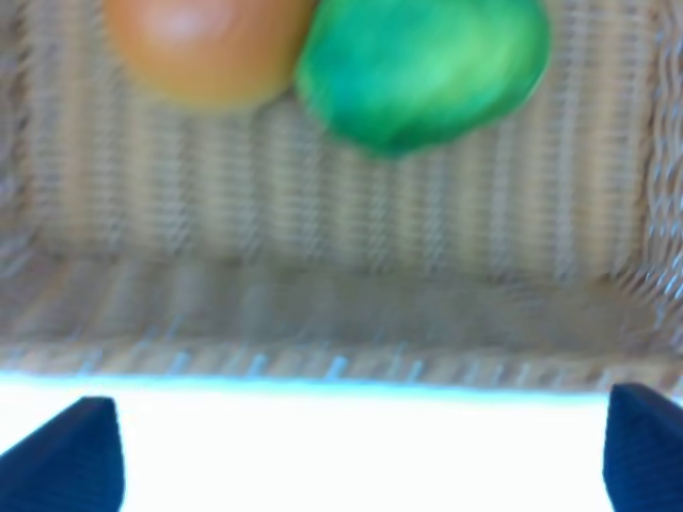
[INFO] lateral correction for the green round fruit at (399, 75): Right.
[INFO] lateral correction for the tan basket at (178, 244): Left.
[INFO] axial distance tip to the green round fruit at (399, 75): 0.097 m.
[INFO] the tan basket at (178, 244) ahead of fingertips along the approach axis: 0.133 m.
